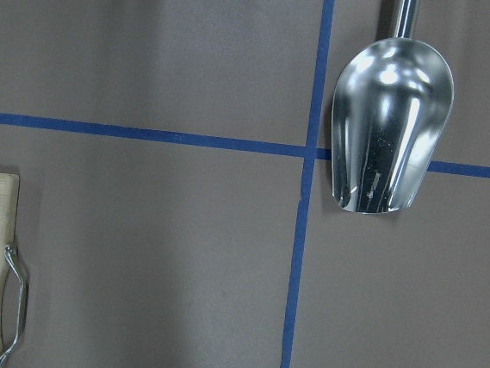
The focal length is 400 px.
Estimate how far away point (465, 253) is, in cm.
35.8
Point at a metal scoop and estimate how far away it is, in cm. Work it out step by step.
Pixel: (393, 97)
Endpoints: (339, 79), (445, 122)
Size in the image = √((445 − 339)² + (122 − 79)²) = 114 px
Physical size ≈ 9.1 cm
Distance = focal length × physical size / size in the image = 400 × 9.1 / 114 = 31.9 cm
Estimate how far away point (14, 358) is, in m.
0.36
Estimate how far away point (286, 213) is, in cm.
35.9
